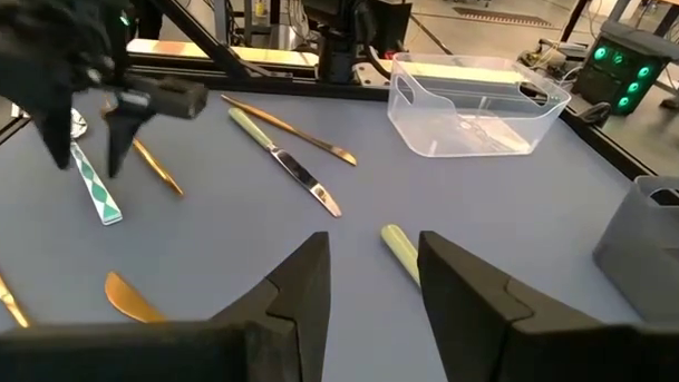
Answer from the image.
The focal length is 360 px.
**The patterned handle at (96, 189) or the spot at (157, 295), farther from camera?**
patterned handle at (96, 189)

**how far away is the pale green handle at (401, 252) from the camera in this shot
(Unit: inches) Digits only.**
11.8

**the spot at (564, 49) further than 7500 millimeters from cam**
no

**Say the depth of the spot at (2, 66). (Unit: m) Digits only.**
0.208

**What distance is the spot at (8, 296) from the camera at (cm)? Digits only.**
23.6

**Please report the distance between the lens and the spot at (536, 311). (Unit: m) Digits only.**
0.062

